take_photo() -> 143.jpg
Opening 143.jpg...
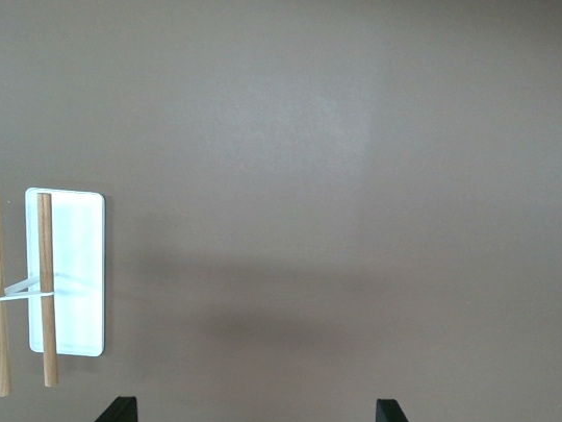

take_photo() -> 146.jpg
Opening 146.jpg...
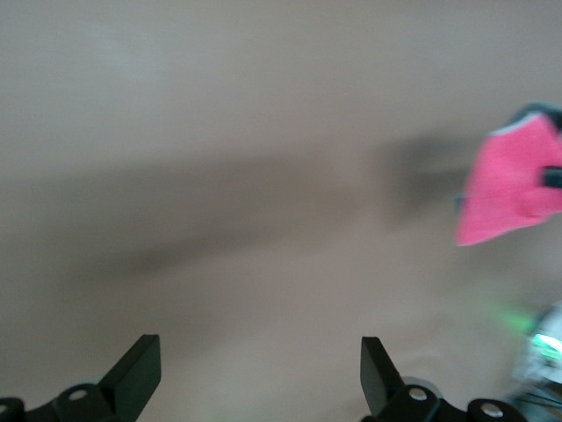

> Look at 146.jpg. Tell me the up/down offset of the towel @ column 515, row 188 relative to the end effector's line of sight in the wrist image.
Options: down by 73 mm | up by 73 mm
up by 73 mm
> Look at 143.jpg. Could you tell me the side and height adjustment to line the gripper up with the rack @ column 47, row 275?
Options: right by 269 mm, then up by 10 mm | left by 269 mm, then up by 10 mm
left by 269 mm, then up by 10 mm
